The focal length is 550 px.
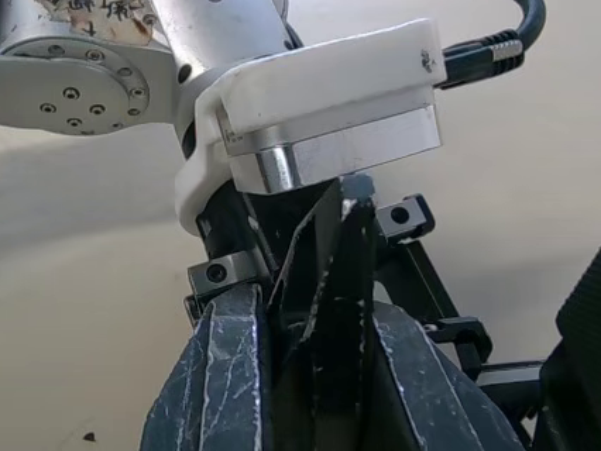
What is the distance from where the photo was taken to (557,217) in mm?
212

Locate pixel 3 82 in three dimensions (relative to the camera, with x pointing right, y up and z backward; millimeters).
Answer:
(-97, 47, -177)

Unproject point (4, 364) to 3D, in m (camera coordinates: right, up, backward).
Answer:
(-0.106, -0.050, -0.190)

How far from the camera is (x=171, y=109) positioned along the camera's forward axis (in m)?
0.190

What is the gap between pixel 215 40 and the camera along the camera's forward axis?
0.169 metres

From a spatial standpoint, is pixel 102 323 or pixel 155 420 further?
pixel 102 323

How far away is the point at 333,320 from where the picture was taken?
73 millimetres

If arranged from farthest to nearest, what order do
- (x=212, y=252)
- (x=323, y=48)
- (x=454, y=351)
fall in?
(x=212, y=252) > (x=454, y=351) > (x=323, y=48)

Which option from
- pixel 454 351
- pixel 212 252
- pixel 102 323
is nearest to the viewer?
pixel 454 351

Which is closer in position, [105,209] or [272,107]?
[272,107]

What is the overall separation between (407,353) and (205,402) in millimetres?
27

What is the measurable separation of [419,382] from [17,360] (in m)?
0.170

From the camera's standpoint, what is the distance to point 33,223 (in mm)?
229

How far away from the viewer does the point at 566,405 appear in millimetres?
101

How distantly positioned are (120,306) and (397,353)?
0.151 metres

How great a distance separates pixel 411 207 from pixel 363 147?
48mm

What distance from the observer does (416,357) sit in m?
0.073

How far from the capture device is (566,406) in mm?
100

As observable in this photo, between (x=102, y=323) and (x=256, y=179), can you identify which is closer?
(x=256, y=179)

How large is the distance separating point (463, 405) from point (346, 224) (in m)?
0.026

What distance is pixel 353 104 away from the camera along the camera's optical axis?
104 millimetres

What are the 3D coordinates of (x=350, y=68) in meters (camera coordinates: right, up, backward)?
(0.009, 0.028, -0.101)

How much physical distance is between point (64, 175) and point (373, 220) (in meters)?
0.209
